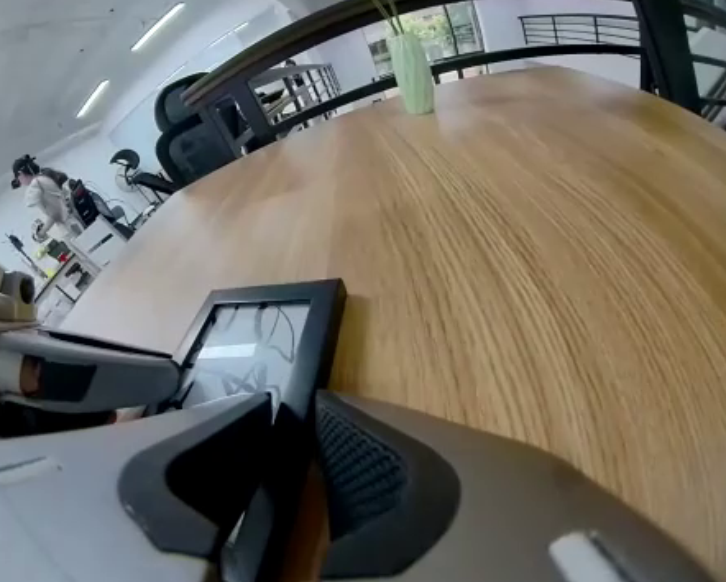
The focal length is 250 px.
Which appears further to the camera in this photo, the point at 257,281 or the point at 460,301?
the point at 257,281

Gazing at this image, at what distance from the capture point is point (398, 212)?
19.7cm

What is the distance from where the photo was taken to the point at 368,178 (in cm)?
25.1

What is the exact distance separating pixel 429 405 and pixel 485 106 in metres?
0.410

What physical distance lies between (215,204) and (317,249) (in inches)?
11.98

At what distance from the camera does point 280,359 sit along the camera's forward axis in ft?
0.402

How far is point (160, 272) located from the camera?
265mm

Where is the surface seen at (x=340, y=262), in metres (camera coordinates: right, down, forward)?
(-0.015, -0.021, 0.177)

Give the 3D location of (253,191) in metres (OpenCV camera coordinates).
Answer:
(-0.166, -0.157, 0.341)

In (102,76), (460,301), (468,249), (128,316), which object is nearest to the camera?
(460,301)

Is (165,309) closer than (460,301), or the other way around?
(460,301)

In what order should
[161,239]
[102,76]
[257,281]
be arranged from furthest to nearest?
1. [102,76]
2. [161,239]
3. [257,281]

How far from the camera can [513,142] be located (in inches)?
8.81

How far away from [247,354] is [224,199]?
1.174 feet

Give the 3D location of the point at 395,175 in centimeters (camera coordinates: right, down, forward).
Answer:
(3.6, -11.6, 24.1)

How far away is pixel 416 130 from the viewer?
12.08 inches

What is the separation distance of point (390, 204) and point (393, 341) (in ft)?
0.417

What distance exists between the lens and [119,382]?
3.43 inches

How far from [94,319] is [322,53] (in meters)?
7.125

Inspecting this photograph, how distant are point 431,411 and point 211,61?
240.98 inches

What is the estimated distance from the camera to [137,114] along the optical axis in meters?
3.207

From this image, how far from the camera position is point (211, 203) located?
38.7 centimetres

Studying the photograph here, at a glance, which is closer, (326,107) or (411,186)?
(411,186)
